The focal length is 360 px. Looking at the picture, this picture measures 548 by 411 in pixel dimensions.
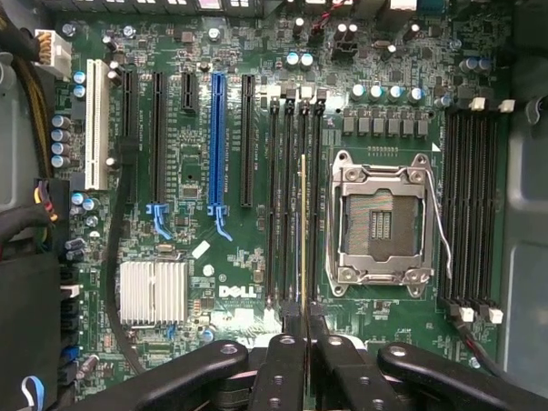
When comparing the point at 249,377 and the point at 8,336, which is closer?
the point at 249,377

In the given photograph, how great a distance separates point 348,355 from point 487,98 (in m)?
0.228

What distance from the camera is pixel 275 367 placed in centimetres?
9.1

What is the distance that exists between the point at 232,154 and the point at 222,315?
11.4 centimetres

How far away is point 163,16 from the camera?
248 mm

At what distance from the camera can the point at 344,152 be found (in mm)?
252

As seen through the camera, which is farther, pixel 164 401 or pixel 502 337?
pixel 502 337

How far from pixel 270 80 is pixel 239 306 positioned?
161 millimetres

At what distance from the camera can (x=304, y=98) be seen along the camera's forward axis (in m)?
0.235

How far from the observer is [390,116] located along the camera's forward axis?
252 mm

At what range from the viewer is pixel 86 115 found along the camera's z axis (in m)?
0.233

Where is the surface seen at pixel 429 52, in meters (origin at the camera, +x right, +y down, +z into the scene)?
(0.110, -0.109, 0.252)

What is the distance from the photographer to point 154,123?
0.243 metres

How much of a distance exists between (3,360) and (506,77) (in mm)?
356

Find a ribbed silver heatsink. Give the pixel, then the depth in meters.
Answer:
(153, 292), 0.247 meters

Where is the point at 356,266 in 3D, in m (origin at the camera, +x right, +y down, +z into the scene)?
(0.058, 0.043, 0.250)

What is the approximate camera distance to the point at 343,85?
252 mm

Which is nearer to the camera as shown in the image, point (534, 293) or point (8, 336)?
point (8, 336)
